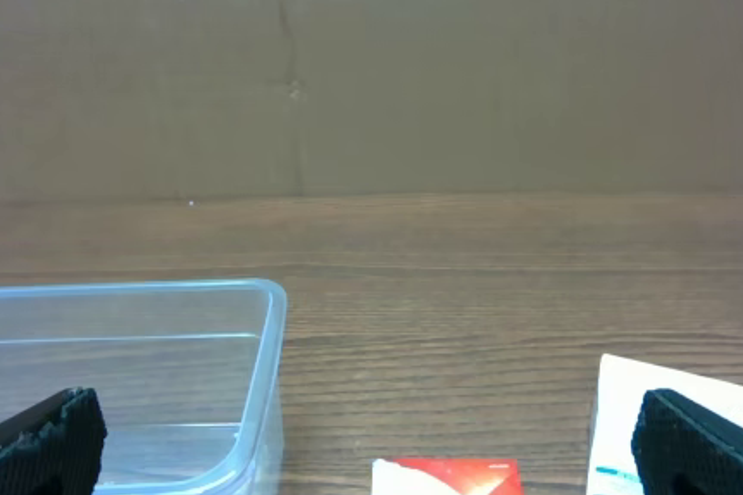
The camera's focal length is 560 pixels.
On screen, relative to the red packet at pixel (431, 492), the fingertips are higher.
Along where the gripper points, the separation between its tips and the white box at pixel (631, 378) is 16.7 cm.
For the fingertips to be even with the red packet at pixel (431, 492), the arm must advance 10.7 cm.
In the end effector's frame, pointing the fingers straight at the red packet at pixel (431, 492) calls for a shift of 3.2 cm right and 15.0 cm down.
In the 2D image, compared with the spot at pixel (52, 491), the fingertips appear higher.
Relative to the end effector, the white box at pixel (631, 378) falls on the right.
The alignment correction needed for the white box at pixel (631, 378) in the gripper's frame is 14.6 cm right and 13.5 cm down.
